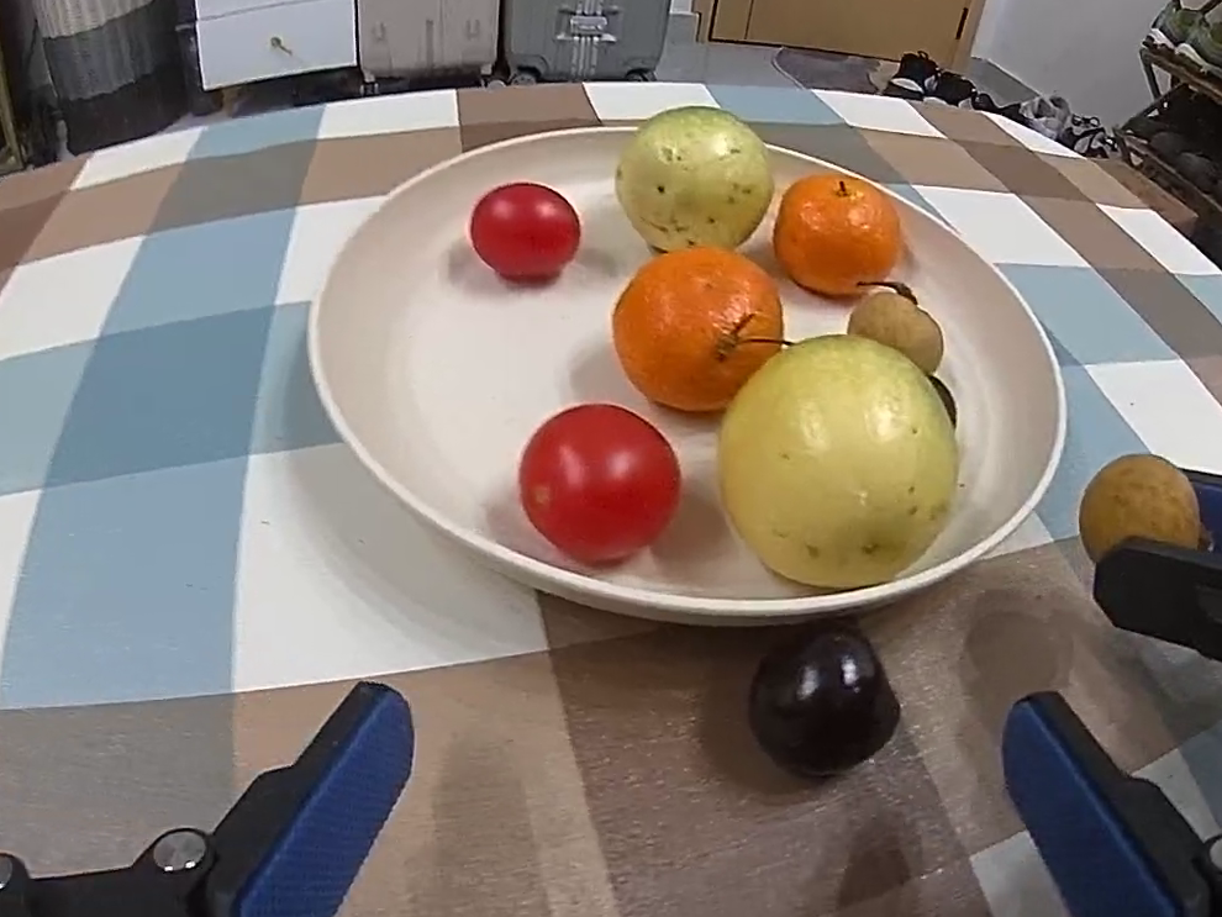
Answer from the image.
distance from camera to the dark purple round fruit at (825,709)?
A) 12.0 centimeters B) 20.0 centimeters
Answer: A
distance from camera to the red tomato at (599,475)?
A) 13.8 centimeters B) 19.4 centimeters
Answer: A
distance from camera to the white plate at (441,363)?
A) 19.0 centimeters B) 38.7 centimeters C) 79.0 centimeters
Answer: A
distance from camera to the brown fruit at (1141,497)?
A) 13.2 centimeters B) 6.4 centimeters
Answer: A
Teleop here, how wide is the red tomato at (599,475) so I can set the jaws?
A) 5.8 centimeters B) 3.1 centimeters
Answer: B
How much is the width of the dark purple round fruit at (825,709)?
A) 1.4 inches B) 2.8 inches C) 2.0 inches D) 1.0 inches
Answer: D
